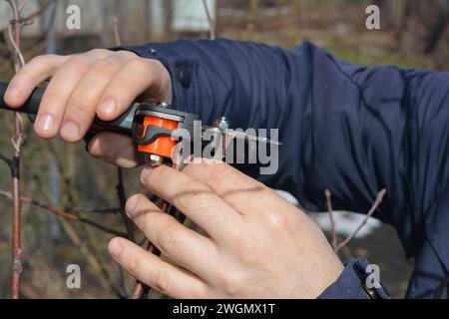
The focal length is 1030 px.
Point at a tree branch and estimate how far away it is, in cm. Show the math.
Pixel: (364, 220)
Edge pixels: (337, 251), (385, 189)
Apparent size = √((385 - 337)² + (251 - 189)²) = 78 px
Real size ≈ 7.0 cm
Depth = focal length · real size / apparent size = 1030 · 7.0 / 78 = 92.4 cm
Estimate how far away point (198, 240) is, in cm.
68.9
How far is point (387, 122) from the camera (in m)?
1.026
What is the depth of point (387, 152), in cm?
102.1
